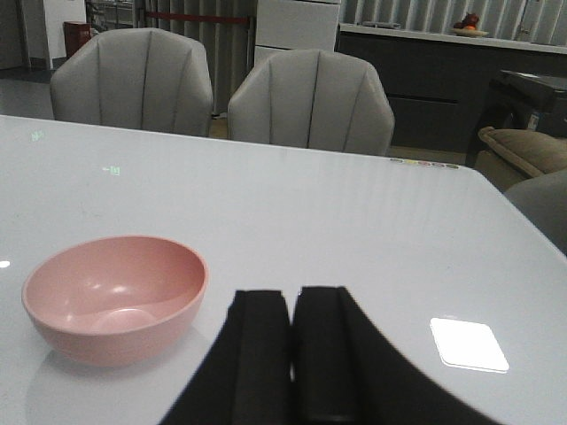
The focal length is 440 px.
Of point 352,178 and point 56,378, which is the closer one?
point 56,378

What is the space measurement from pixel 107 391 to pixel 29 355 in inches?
3.01

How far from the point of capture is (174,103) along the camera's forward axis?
4.317 ft

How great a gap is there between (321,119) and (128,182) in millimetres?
753

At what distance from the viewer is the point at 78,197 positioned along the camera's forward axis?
23.75 inches

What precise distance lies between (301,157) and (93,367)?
58.9cm

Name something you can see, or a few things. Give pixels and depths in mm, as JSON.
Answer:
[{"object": "round pink bowl", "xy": [115, 296], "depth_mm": 393}]

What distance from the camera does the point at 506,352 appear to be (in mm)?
392

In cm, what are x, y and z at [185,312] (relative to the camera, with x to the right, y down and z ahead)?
(-6.9, 8.1, 31.8)

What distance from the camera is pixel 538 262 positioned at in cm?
54.7

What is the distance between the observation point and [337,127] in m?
1.27

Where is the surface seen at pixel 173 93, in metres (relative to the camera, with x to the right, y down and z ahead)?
(-0.323, -0.326, 1.314)

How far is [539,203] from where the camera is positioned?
0.70 m

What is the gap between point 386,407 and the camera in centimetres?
6.8

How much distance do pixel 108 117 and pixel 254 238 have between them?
989mm

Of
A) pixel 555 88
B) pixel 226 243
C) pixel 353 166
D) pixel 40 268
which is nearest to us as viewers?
pixel 40 268

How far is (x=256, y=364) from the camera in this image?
8.6 centimetres

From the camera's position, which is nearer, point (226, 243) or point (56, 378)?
point (56, 378)
